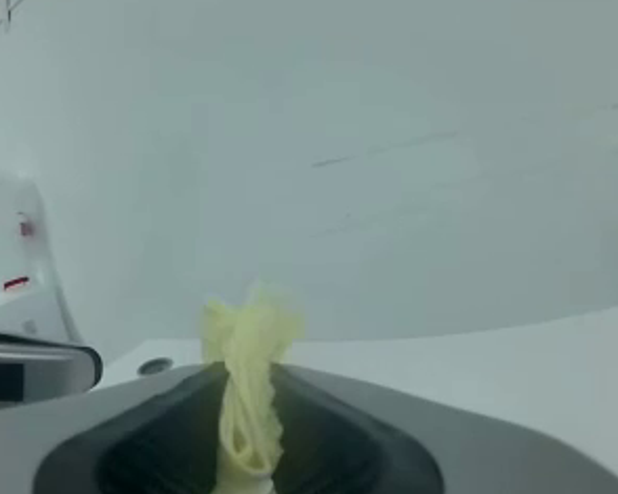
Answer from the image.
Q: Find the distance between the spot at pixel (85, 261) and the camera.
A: 0.978 metres
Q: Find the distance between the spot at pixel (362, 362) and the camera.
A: 0.461 metres
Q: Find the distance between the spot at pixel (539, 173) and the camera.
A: 0.610 metres
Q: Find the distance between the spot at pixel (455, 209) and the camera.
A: 0.671 metres
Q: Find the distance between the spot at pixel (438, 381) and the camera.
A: 0.387 metres
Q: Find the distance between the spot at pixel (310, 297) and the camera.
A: 0.796 metres
